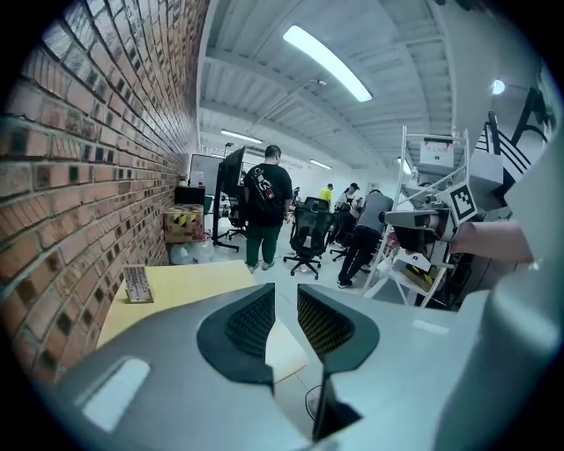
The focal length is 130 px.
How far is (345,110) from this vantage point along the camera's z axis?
6.563 ft

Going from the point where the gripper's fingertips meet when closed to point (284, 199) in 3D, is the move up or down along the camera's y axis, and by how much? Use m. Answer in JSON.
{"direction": "up", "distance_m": 0.292}

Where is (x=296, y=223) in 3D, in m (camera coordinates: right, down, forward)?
(0.169, 0.033, 1.790)

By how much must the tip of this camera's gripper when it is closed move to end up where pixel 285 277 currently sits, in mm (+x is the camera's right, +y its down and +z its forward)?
(19, 751, 1678)

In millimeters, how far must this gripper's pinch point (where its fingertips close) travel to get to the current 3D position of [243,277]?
569

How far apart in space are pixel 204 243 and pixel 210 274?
41.19 inches

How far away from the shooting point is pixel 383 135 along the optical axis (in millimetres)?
2380

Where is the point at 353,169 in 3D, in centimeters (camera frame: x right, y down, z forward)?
(273.5, -201.7, 469.8)

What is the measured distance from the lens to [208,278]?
52.9 centimetres

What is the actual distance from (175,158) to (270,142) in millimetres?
3462

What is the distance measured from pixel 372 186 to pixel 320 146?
234.2cm

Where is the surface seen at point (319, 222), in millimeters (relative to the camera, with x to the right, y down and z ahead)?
(453, 20, 1670)

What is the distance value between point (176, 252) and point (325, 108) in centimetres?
321.4

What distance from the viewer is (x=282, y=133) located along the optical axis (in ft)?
10.56

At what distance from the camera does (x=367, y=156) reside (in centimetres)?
379.1

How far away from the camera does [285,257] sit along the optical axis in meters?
2.20

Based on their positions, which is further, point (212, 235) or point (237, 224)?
point (237, 224)

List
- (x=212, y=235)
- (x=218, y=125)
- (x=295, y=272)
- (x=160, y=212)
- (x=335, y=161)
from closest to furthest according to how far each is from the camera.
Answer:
(x=160, y=212), (x=295, y=272), (x=212, y=235), (x=218, y=125), (x=335, y=161)

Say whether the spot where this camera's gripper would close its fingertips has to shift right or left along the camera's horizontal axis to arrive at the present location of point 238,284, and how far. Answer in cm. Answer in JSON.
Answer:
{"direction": "left", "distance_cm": 21.1}

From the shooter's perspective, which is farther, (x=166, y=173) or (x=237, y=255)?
(x=237, y=255)

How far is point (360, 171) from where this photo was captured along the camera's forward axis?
177.68 inches

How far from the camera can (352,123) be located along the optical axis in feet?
7.82

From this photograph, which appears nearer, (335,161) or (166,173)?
(166,173)

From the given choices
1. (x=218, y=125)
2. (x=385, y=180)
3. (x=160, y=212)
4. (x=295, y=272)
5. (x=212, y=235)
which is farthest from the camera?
(x=385, y=180)

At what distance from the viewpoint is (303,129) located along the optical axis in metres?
3.14

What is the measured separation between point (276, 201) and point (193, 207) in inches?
40.71

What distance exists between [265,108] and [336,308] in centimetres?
347.8
